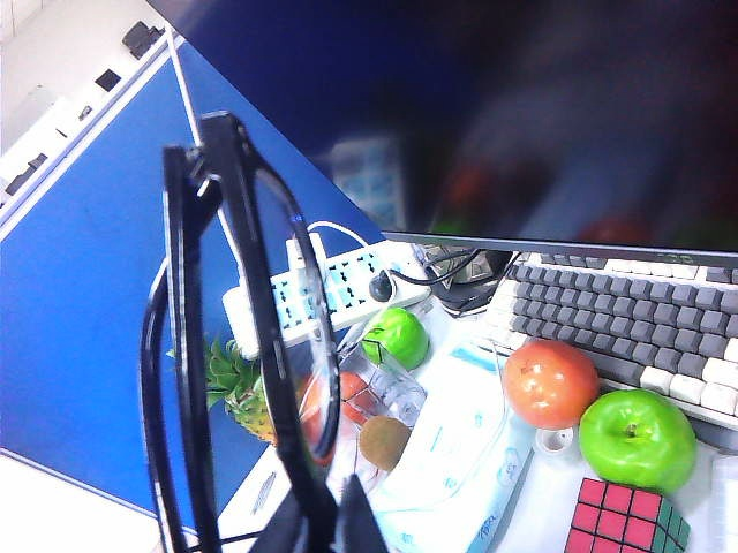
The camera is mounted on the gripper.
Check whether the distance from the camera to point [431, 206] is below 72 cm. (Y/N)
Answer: Y.
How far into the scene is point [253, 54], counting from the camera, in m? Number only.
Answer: 0.371
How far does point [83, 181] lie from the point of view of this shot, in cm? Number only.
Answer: 60.4
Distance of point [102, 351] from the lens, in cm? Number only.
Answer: 64.2
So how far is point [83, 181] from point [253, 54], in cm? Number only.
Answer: 34.4
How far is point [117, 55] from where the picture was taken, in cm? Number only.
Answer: 580.3
